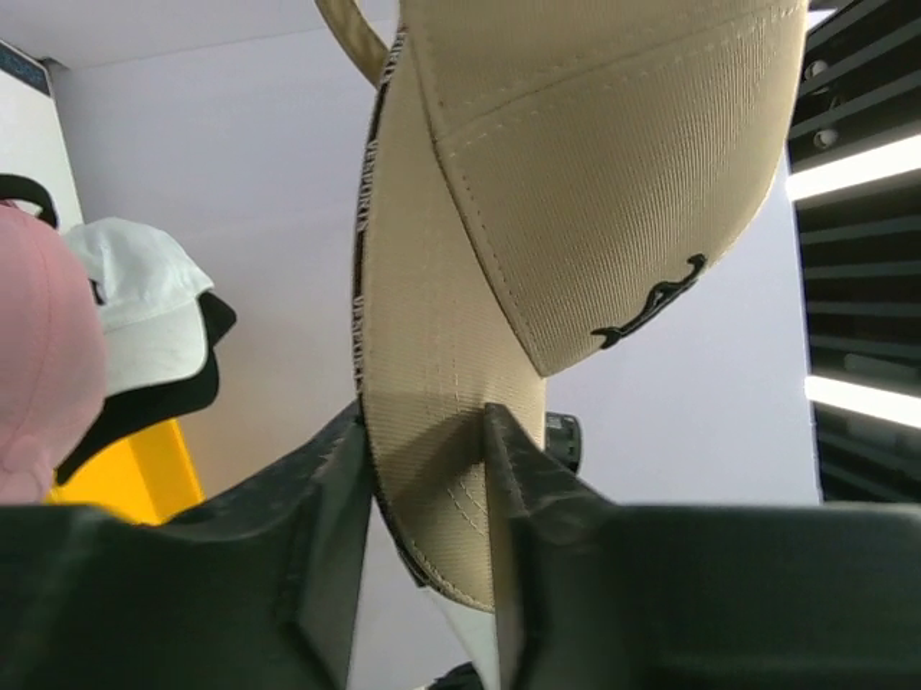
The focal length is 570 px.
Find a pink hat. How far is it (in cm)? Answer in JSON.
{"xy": [52, 344], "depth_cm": 22.8}
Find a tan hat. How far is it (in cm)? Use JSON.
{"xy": [570, 157], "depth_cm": 13.0}
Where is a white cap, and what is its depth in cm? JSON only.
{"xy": [146, 279], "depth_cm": 53.3}
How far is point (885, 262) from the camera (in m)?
2.043
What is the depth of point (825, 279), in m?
2.266
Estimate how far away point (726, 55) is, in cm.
12.8
